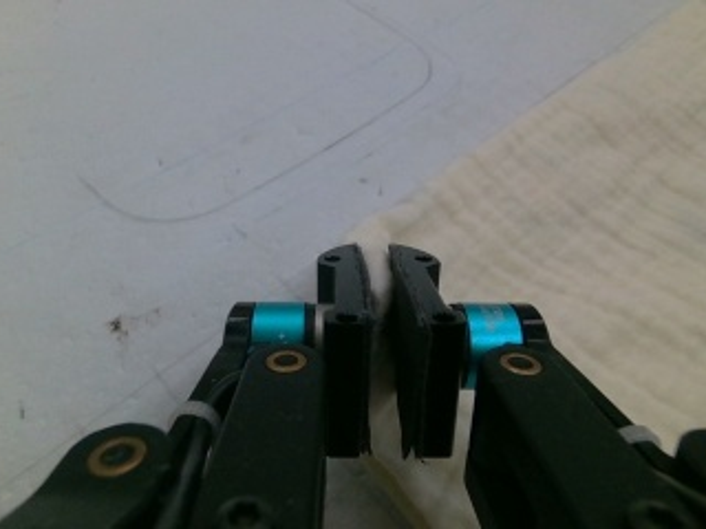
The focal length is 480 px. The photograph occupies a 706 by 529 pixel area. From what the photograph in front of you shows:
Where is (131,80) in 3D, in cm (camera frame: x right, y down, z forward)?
(-8.3, -6.9, 17.5)

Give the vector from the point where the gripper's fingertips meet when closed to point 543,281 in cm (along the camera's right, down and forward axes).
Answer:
(5.3, -0.3, 3.0)

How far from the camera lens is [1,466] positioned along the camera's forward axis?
97mm

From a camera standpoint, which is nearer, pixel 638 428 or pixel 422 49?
pixel 638 428

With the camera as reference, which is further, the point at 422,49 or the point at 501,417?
the point at 422,49

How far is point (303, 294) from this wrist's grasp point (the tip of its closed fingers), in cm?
2.4

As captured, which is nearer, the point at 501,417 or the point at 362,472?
the point at 501,417

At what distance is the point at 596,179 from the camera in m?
0.173

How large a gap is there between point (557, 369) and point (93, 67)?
190 mm

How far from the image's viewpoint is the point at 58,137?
15.4 centimetres

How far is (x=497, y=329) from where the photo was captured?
0.082m

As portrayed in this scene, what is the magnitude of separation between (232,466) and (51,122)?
15.6 cm

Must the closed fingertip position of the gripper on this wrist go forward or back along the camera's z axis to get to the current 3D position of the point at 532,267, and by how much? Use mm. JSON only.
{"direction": "forward", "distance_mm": 33}

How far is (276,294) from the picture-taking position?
130 millimetres

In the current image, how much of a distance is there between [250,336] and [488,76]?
168mm

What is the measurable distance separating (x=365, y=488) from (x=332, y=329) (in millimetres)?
35

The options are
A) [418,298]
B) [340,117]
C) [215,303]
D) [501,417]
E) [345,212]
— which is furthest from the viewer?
[340,117]

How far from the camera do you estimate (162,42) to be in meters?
0.190

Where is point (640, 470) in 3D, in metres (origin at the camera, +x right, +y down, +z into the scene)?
(0.031, 0.022, 0.053)

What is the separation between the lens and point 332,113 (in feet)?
0.581

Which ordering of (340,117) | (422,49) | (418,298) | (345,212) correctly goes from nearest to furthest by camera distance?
(418,298) → (345,212) → (340,117) → (422,49)

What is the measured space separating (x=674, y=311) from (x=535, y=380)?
10.2 centimetres

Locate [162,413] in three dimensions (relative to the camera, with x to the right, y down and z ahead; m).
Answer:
(-0.044, 0.035, 0.108)

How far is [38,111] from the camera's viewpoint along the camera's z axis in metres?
0.160

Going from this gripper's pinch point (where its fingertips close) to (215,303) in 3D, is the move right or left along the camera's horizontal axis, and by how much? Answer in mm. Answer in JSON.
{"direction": "left", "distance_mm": 40}

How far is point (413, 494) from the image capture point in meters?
0.087

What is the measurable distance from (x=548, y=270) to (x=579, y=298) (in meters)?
0.012
